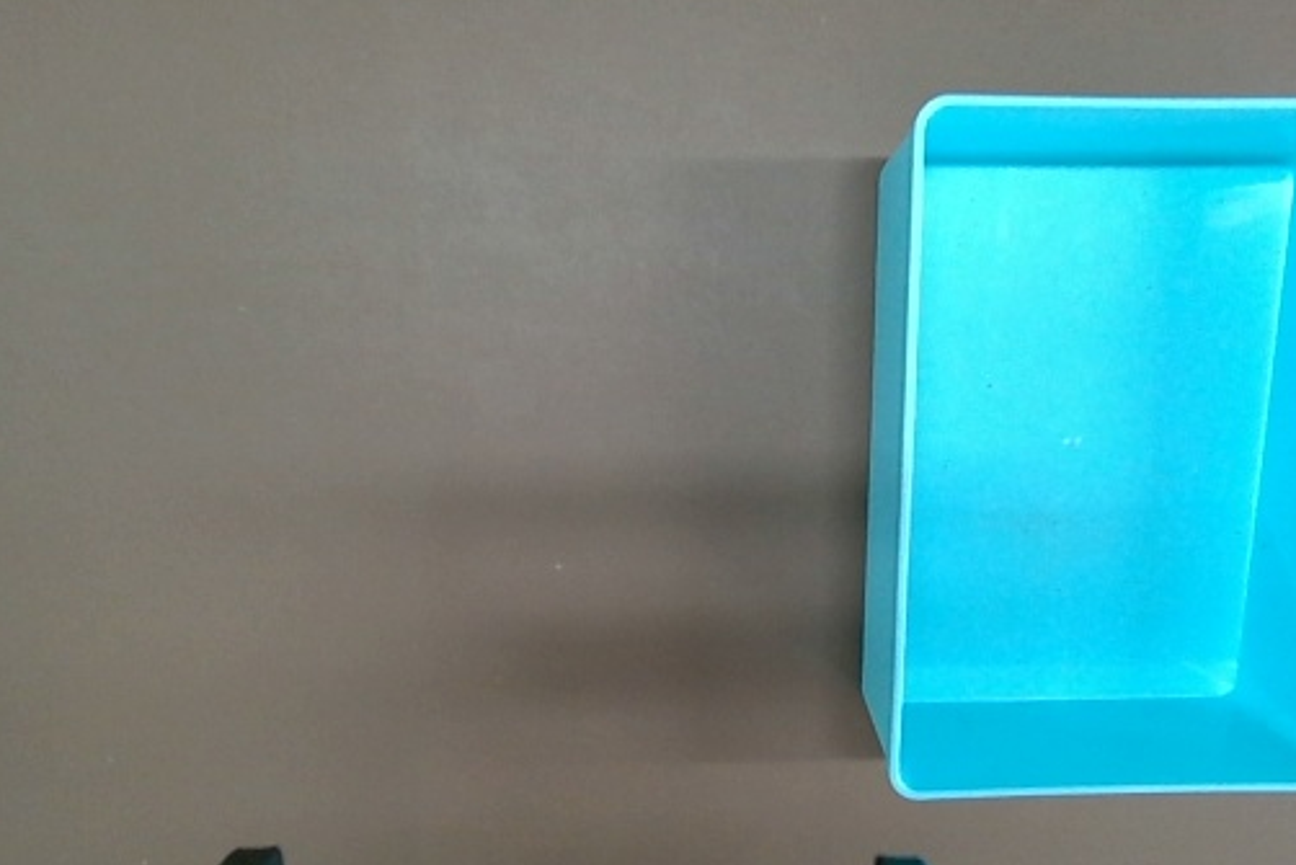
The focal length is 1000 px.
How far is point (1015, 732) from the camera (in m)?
0.542
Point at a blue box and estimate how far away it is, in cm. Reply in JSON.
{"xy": [1160, 313], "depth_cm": 54.6}
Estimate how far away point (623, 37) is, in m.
0.516
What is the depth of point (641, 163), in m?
0.526
